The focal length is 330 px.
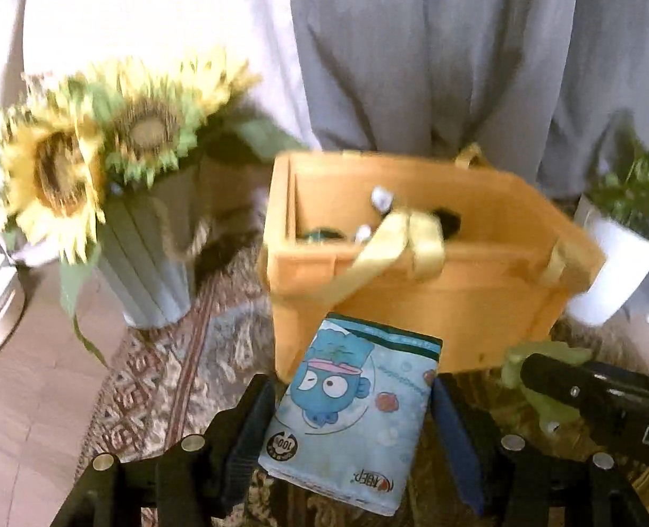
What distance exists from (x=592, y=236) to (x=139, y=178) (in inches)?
17.63

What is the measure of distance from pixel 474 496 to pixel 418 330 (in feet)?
0.66

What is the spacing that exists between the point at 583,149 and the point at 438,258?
395 mm

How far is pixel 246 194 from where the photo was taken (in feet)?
1.43

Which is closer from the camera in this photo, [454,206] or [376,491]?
[376,491]

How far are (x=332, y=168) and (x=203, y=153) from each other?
13.4cm

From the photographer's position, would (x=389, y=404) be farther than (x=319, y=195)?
No

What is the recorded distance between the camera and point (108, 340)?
0.971 feet

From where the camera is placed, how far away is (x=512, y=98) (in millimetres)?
294

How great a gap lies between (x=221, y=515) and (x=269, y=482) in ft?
0.57

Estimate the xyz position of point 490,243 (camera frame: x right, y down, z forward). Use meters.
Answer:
(0.220, -0.031, 0.395)

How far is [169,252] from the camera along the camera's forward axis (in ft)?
0.86

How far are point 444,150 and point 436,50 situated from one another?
13.5 cm

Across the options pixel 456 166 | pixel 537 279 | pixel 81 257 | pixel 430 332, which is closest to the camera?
pixel 81 257

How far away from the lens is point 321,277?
19.3 cm

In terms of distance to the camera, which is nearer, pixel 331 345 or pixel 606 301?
pixel 331 345

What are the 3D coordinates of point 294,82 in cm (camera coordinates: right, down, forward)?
(-4.3, -23.8, 38.1)

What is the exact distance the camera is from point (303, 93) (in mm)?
402

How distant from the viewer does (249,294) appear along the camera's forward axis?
364 millimetres

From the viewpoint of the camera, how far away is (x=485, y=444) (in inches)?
2.68

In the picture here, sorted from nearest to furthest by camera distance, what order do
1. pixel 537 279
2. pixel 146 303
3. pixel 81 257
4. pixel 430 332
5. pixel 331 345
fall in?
pixel 331 345
pixel 81 257
pixel 537 279
pixel 430 332
pixel 146 303

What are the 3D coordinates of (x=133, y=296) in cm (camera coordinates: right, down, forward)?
(-18.7, 2.7, 27.9)

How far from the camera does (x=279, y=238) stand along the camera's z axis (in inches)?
7.68
